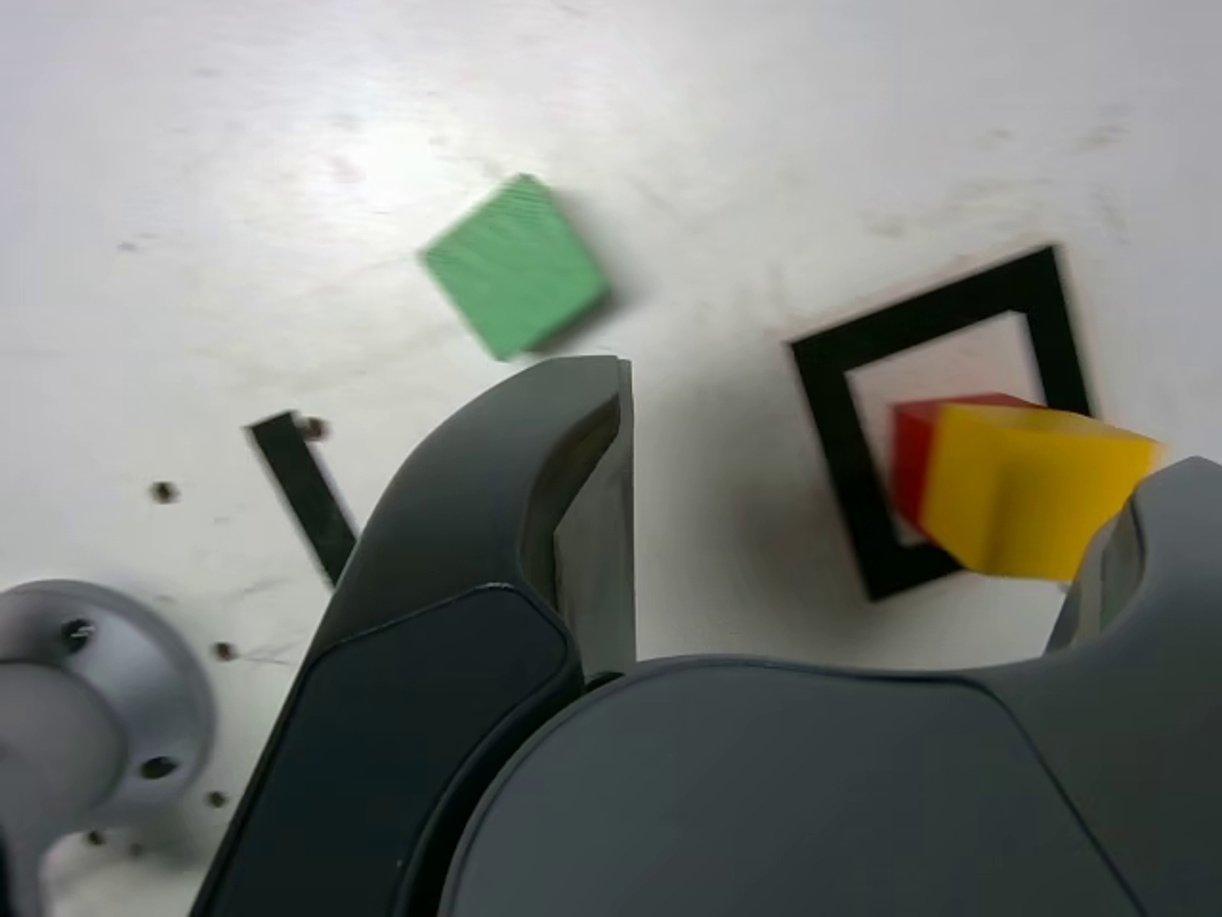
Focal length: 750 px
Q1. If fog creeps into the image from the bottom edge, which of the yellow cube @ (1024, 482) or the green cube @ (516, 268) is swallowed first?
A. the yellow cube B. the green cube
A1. A. the yellow cube

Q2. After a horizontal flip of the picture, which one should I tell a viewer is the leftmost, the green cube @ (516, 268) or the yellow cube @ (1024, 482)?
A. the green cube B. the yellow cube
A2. B. the yellow cube

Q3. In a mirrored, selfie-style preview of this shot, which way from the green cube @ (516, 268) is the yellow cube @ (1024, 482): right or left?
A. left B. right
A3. A. left

